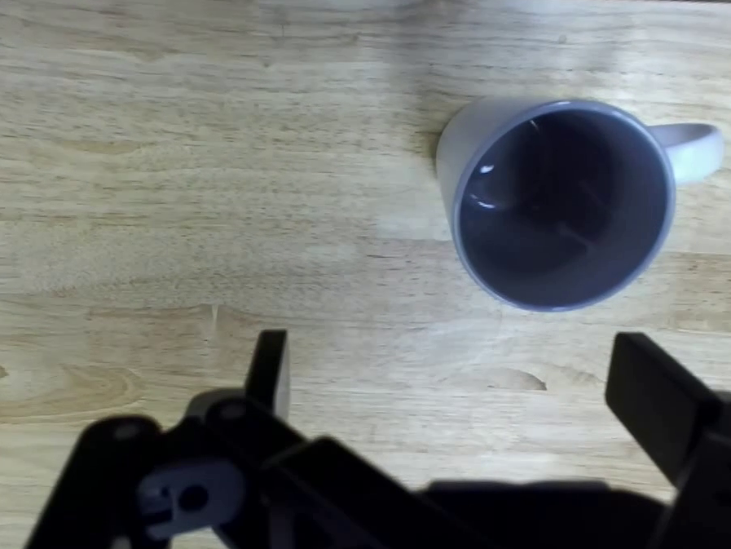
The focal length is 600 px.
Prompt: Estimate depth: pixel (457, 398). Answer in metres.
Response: 0.414

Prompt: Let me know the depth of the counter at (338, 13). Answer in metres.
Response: 0.326

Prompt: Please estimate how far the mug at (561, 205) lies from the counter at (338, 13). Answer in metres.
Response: 0.158

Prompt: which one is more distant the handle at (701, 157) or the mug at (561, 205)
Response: mug

